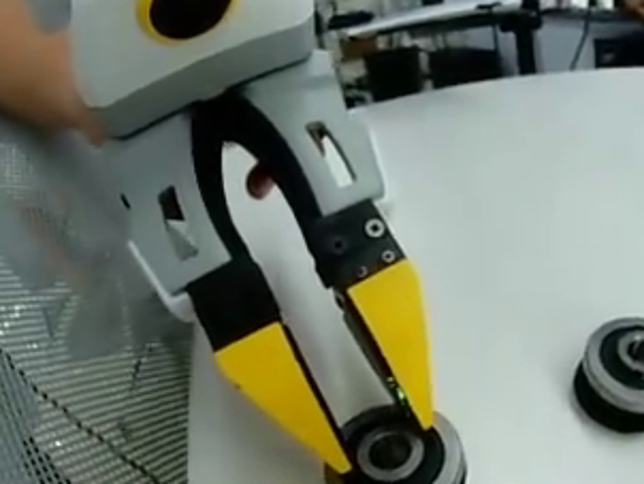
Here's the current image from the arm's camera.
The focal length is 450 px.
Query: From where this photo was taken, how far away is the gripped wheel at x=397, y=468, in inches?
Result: 4.4 inches.
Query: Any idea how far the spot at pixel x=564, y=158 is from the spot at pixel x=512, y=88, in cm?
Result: 26.7 centimetres.
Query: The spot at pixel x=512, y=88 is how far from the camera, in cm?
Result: 52.9 centimetres.
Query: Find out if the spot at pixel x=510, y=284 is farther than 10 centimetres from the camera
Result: Yes.
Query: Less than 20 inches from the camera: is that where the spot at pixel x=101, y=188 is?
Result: Yes.
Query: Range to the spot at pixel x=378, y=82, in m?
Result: 3.287 metres.
